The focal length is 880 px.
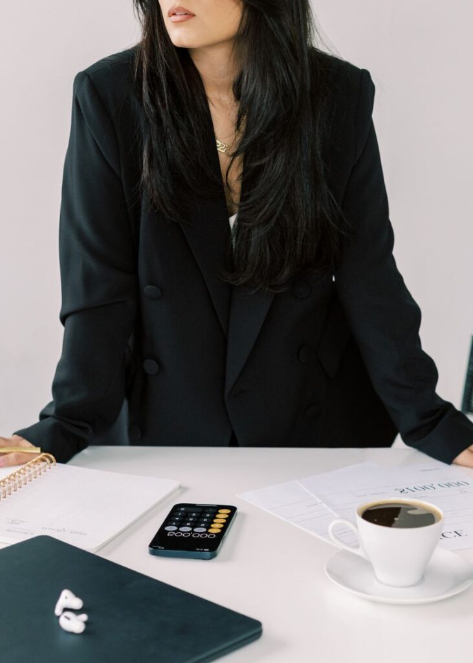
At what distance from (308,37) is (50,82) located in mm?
1442

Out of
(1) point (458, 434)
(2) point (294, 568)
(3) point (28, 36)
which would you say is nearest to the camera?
(2) point (294, 568)

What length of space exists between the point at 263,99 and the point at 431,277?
177cm

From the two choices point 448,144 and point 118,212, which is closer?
point 118,212

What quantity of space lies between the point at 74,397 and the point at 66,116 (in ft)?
5.19

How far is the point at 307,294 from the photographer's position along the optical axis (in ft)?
5.09

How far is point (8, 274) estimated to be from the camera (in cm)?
282

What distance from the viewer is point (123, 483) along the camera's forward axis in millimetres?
1220

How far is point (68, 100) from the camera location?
275 cm

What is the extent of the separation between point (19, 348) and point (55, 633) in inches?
85.8

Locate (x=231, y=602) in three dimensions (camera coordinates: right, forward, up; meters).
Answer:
(0.00, 0.89, -0.27)

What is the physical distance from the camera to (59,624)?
0.80 m

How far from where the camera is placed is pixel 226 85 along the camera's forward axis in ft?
5.00

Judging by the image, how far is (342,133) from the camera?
4.99 feet

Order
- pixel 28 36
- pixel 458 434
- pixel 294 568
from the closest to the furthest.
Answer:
pixel 294 568 < pixel 458 434 < pixel 28 36

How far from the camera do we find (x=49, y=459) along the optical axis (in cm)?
130

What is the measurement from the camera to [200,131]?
1495 millimetres

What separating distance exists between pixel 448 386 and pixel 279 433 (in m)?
1.70

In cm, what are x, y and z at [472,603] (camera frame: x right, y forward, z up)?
(23, 88, -27)

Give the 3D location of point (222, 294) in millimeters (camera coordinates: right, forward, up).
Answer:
(-24, 1524, 63)

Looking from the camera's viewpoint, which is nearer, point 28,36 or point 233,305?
point 233,305

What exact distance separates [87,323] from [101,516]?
42 cm

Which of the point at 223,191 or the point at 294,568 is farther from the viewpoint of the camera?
the point at 223,191
